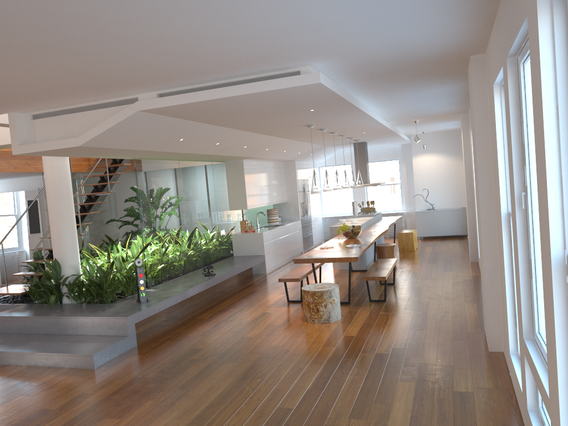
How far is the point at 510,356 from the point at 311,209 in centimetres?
917

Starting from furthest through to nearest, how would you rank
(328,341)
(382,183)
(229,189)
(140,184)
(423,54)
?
(382,183)
(229,189)
(140,184)
(328,341)
(423,54)

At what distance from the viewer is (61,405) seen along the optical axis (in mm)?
4170

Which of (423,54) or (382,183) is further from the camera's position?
(382,183)

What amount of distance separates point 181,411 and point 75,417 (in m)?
0.86

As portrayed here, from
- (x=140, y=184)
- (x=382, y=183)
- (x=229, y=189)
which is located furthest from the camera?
(x=382, y=183)

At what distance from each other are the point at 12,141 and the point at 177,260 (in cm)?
329

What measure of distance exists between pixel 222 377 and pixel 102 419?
42.6 inches

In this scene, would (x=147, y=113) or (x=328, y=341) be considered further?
(x=328, y=341)

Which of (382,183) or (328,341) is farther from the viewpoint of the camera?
(382,183)

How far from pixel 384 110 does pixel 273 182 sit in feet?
13.6

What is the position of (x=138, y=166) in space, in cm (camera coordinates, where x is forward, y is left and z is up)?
(707, 209, 67)

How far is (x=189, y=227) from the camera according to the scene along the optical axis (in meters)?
8.31

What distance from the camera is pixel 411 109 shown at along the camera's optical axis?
25.3 feet

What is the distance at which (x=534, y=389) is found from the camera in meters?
2.99

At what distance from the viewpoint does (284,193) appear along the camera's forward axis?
38.9 ft

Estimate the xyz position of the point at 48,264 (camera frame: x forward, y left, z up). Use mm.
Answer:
(6416, 3071, -669)

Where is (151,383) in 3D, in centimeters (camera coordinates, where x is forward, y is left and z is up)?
(451, 122, -156)

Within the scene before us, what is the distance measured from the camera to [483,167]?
4.45 metres

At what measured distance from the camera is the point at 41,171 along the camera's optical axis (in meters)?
8.35

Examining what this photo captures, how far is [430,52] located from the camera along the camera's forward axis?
414 cm

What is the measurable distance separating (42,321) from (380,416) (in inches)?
171

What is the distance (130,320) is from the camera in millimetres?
5599
